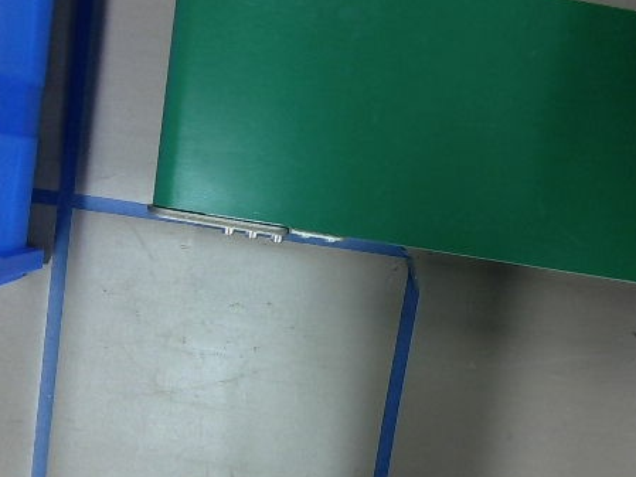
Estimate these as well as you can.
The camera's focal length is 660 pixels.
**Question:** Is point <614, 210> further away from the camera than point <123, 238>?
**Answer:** no

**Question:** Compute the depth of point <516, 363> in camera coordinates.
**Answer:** The camera is 17.9 in from point <516, 363>.

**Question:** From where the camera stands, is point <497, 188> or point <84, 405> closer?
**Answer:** That's point <497, 188>.

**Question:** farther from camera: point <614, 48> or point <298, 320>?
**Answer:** Probably point <298, 320>.

